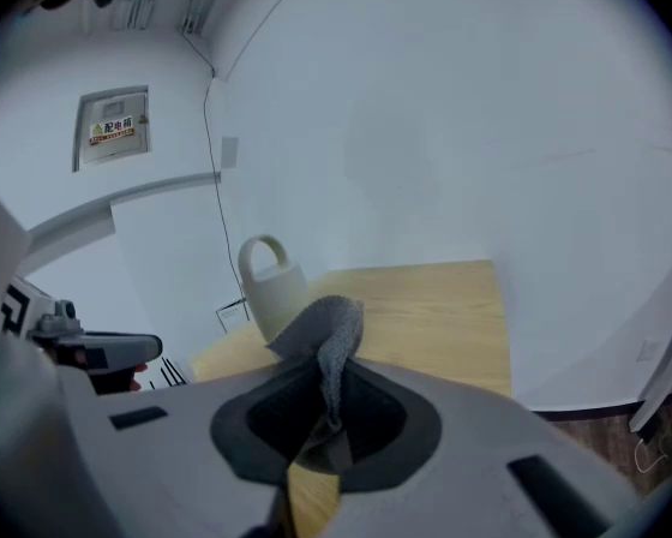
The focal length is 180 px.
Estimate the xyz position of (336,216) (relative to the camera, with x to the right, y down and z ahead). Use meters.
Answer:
(0.003, -0.199, 0.673)

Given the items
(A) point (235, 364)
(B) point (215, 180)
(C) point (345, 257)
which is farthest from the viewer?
(B) point (215, 180)

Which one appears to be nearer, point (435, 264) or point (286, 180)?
point (435, 264)

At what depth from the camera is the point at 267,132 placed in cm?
71.2

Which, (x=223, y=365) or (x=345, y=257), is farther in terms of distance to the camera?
(x=345, y=257)

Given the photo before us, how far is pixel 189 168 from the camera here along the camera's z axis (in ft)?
2.555

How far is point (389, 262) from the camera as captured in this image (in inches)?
24.12

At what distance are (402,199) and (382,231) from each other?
122mm

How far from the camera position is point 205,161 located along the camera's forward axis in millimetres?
843

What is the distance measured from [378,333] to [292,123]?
0.818m

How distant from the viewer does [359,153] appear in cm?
51.9

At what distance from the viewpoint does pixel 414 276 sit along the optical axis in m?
0.477

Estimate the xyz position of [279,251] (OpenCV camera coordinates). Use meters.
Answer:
(-0.058, -0.018, 0.177)

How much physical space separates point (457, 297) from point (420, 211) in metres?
0.275

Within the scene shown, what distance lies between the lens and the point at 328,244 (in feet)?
2.462

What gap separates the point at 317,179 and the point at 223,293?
0.855m

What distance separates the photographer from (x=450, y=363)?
0.196m

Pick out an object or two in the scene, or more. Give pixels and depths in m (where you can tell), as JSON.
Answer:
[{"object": "container", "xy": [269, 287], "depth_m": 0.136}, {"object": "cloth", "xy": [323, 326]}]
